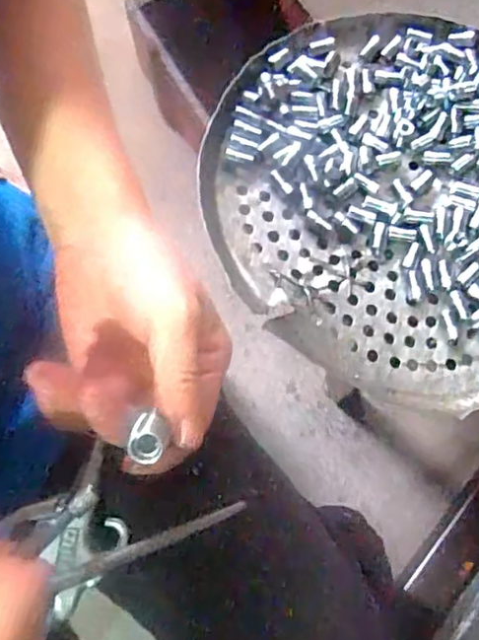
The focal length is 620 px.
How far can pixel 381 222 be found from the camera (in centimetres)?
55.2

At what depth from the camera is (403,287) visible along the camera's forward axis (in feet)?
1.774

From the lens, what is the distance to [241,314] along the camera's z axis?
0.972 meters

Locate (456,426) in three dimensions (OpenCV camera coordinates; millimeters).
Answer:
(307, 147, 843)

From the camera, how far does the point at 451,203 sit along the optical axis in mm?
562

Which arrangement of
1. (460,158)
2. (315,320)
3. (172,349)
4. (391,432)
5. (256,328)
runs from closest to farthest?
(172,349) → (315,320) → (460,158) → (391,432) → (256,328)

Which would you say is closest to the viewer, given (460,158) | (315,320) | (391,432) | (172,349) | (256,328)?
(172,349)

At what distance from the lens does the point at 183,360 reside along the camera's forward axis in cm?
27.4

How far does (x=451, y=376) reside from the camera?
52.3 cm

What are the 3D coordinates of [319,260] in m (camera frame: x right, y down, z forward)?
(0.073, -0.054, 0.542)

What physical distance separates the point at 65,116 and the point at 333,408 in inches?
26.03

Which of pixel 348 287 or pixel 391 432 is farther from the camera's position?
pixel 391 432

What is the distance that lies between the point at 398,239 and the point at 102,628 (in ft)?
1.237

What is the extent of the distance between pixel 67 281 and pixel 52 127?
0.075 meters

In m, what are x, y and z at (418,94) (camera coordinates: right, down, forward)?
(0.175, -0.222, 0.570)

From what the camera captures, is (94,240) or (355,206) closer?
(94,240)

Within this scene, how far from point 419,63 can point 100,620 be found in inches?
21.58

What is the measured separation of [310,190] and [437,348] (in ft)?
0.596

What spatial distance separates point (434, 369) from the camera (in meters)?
0.525

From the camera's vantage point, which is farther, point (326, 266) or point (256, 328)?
point (256, 328)

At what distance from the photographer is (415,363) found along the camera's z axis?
1.719 feet

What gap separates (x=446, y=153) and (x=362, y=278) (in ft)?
0.524

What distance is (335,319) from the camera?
1.714 feet
